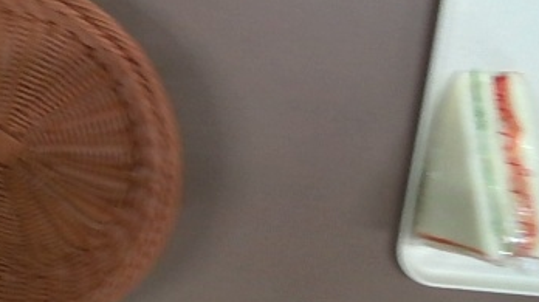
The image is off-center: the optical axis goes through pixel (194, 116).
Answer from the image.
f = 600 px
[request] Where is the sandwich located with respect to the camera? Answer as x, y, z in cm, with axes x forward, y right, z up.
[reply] (41.6, 20.3, -3.6)
